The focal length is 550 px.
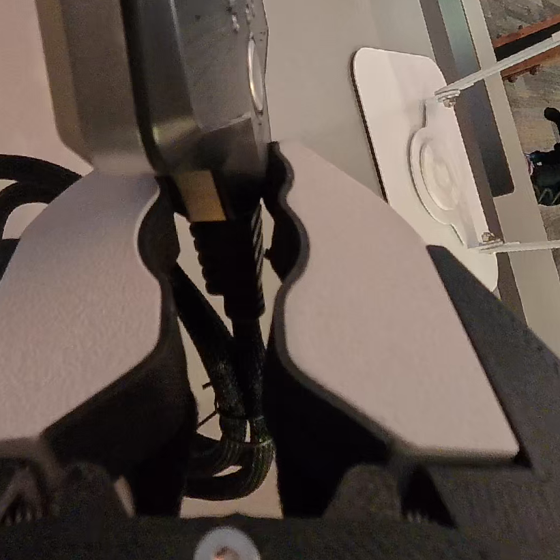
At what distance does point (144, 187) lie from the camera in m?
0.101

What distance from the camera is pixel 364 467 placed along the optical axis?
66mm

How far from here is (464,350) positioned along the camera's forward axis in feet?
0.263

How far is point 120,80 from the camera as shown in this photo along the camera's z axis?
5.7cm

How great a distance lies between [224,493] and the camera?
0.456 feet

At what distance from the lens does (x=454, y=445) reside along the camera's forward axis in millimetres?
70
